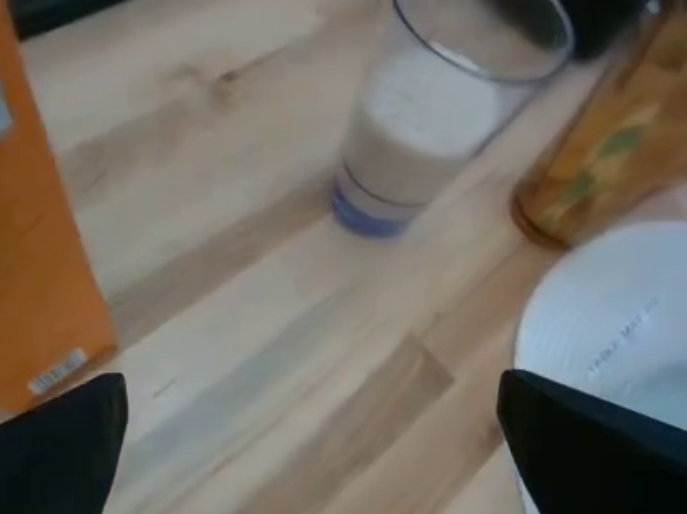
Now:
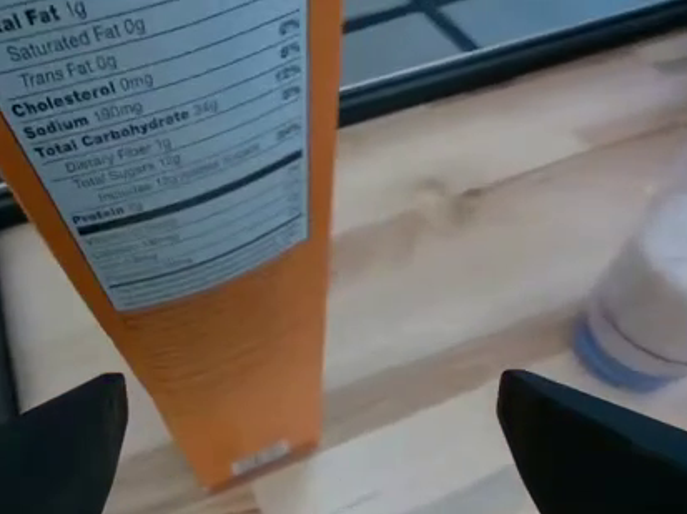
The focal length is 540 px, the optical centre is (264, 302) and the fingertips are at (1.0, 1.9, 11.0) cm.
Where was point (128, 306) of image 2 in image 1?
out of view
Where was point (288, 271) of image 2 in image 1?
[5, 163]
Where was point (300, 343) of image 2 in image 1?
[51, 243]
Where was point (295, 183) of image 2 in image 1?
out of view
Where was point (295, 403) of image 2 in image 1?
[72, 309]
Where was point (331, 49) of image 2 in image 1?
out of view
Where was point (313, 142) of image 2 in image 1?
out of view
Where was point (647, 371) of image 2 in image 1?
[388, 218]
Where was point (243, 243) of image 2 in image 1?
out of view
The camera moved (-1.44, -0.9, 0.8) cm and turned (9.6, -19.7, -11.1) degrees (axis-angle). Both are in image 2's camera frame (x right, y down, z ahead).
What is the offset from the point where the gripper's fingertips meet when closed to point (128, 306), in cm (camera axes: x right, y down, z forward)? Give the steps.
Match in image 1: out of view, so can't triangulate
Depth by eye ≈ 13.3 cm
Right of the camera = (x − centre x) × depth ÷ focal length = (128 − 264) × 13.3 ÷ 540 = -3.3 cm
Down from the camera = (y − centre y) × depth ÷ focal length = (306 − 302) × 13.3 ÷ 540 = 0.1 cm
Offset = (right, down, depth) − fingertips = (-3.3, 0.1, 13.3) − (1.0, 1.9, 11.0) = (-4.3, -1.8, 2.3) cm
Is that point where the fingertips would close? no
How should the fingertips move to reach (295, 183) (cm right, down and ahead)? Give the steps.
Match in image 1: out of view, so can't triangulate
Depth by eye ≈ 12.0 cm
Right of the camera = (x − centre x) × depth ÷ focal length = (295 − 264) × 12.0 ÷ 540 = 0.7 cm
Down from the camera = (y − centre y) × depth ÷ focal length = (183 − 302) × 12.0 ÷ 540 = -2.6 cm
Offset = (right, down, depth) − fingertips = (0.7, -2.6, 12.0) − (1.0, 1.9, 11.0) = (-0.3, -4.5, 1.0) cm
Is that point where the fingertips would close? no
